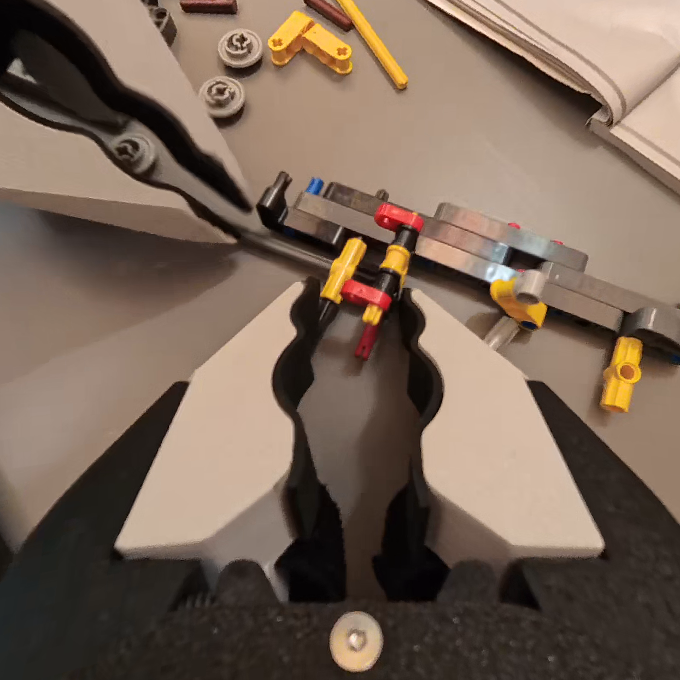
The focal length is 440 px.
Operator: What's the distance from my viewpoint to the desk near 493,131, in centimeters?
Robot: approximately 16.9 centimeters
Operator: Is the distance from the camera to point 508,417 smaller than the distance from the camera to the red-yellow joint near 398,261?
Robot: yes
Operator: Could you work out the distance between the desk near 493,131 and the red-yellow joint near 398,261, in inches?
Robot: approximately 3.2 inches
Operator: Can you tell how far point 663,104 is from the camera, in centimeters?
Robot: approximately 16.1 centimeters
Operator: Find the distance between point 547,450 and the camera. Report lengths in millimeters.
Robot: approximately 76 millimeters
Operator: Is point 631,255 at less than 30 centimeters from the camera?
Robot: yes
